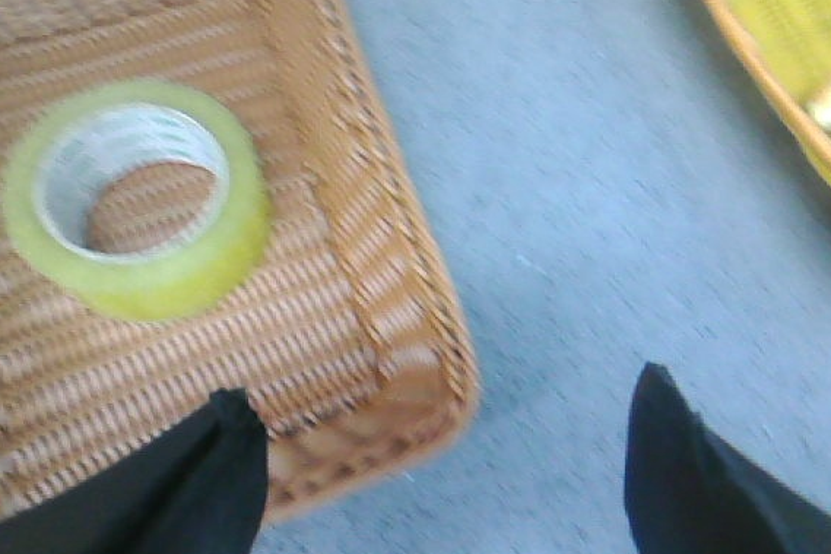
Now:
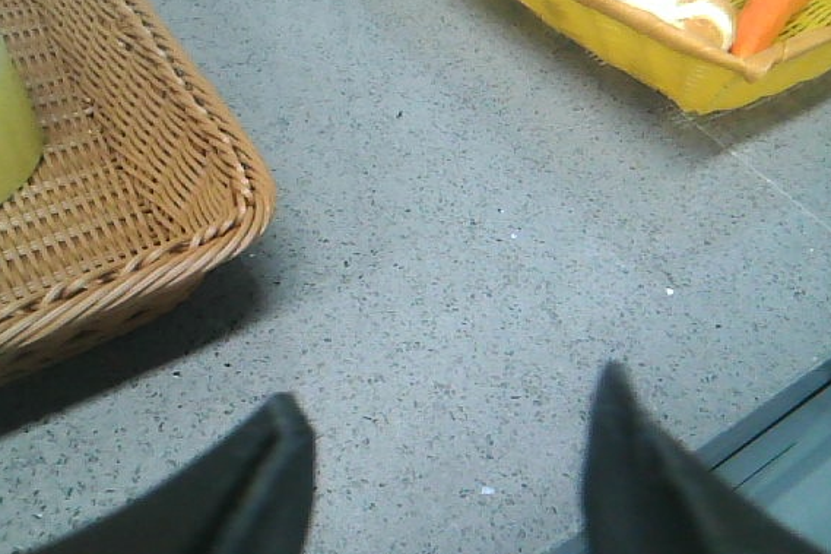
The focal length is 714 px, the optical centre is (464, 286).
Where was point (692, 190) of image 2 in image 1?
out of view
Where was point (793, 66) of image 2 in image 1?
out of view
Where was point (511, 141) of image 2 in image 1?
[694, 258]
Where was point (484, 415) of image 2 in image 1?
out of view
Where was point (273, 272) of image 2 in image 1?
hidden
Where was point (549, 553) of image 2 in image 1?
out of view
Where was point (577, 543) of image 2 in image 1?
out of view
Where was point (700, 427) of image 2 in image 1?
out of view
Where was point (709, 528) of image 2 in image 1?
on the gripper
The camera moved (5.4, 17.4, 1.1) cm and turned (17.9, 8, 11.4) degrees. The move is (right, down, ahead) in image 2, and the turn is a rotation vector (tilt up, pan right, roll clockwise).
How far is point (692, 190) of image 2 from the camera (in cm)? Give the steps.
Same point in image 1: out of view, so can't triangulate
Estimated depth ≈ 38.9 cm
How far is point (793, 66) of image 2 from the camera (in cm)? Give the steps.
Same point in image 1: out of view, so can't triangulate
Estimated depth ≈ 38.2 cm
